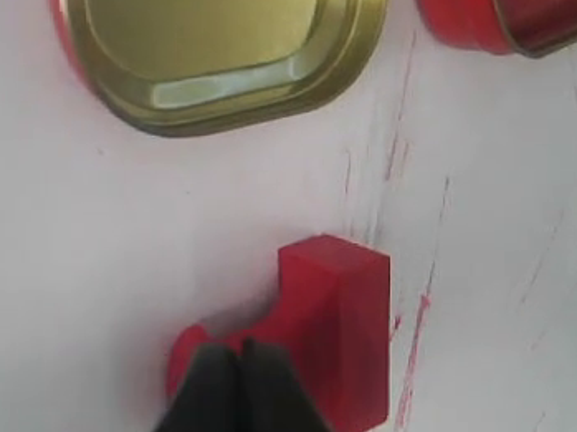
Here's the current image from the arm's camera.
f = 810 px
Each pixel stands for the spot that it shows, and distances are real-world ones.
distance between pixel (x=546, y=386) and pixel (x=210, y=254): 193 mm.
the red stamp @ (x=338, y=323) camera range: 180 mm.
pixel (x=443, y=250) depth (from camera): 247 mm.
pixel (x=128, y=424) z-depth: 166 mm.
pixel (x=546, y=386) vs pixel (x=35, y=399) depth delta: 172 mm.
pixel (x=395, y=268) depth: 229 mm.
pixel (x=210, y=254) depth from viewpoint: 175 mm.
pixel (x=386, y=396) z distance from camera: 196 mm.
